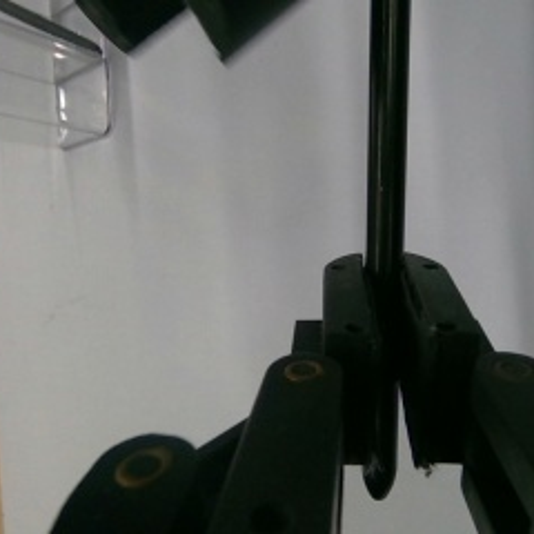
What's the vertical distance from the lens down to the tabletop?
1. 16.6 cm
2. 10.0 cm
1. 16.6 cm
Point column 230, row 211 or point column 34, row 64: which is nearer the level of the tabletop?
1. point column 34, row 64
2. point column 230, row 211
2. point column 230, row 211
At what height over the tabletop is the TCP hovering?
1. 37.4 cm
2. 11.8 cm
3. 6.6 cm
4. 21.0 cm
3. 6.6 cm
